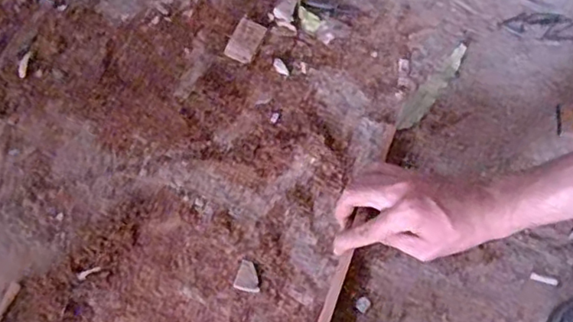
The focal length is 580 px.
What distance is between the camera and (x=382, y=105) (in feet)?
2.001

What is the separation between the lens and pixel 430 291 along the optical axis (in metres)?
0.546

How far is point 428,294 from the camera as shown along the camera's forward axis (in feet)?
1.789

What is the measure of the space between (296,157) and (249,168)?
4.9cm

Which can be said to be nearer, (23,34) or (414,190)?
(414,190)

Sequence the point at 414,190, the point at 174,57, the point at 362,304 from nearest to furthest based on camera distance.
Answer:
the point at 414,190
the point at 362,304
the point at 174,57

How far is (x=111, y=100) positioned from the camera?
628mm

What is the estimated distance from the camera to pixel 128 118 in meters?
0.619

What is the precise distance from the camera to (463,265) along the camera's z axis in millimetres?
552

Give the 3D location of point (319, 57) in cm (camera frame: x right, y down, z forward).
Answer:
(3.6, -11.2, 63.1)

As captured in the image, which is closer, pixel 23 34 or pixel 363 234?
pixel 363 234

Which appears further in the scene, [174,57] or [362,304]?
[174,57]

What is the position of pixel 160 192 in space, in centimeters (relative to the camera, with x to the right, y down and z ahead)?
(-12.6, 3.1, 59.4)

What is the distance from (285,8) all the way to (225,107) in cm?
13.3

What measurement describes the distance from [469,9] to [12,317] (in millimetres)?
561

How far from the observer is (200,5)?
66.1cm

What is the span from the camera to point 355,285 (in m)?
0.552

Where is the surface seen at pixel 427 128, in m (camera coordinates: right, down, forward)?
(0.146, -0.033, 0.597)

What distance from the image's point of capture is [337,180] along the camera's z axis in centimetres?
58.5

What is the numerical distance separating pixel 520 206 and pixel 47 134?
0.472 meters

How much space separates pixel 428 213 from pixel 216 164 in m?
0.227

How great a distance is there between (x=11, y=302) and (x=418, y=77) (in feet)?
1.495

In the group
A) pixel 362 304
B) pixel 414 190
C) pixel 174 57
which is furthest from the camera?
pixel 174 57
